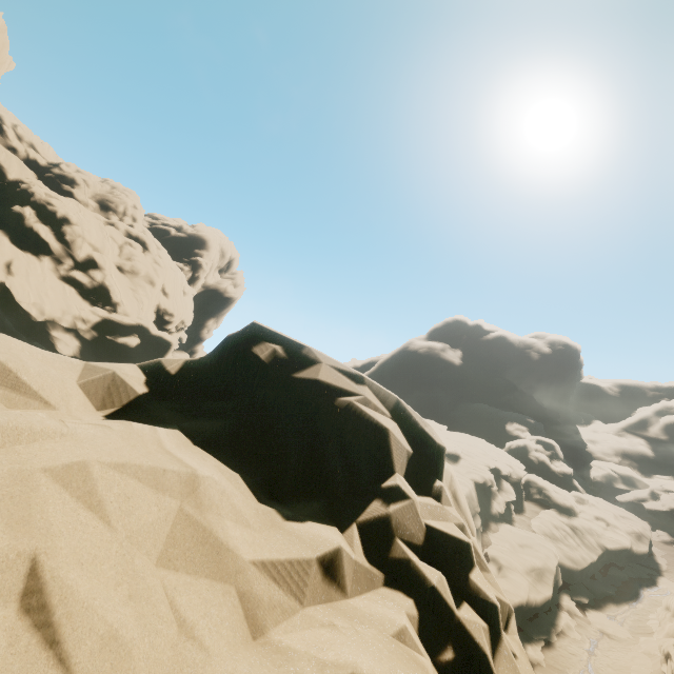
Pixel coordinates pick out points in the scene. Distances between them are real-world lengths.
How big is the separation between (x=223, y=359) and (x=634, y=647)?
122 feet

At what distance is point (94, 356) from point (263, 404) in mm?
35137

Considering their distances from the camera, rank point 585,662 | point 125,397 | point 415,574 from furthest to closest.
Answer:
point 585,662, point 125,397, point 415,574

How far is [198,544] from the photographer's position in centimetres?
231

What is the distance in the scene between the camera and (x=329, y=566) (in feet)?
9.21

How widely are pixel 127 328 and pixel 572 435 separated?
7532cm

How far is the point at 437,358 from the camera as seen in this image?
71812 millimetres

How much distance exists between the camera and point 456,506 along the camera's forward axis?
17.7 feet

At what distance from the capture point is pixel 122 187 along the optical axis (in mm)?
52875

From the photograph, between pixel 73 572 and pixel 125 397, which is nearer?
pixel 73 572

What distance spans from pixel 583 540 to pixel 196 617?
144ft

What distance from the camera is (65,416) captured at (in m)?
2.91

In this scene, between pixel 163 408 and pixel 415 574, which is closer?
pixel 415 574

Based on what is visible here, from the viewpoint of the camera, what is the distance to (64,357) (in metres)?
3.49

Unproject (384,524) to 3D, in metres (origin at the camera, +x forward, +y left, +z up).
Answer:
(3.51, -0.50, -1.96)

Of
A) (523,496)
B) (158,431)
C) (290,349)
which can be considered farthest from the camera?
(523,496)

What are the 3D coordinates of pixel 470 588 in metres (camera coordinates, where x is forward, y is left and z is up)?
(3.62, -1.43, -2.70)

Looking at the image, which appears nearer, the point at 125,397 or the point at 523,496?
the point at 125,397

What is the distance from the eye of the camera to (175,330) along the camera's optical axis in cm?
4744

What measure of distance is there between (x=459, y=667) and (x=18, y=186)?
55.5 meters

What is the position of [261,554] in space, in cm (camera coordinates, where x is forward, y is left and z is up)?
(255, 57, -165)

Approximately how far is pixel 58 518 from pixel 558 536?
4296cm

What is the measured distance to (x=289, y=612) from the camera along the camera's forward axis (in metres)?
2.39
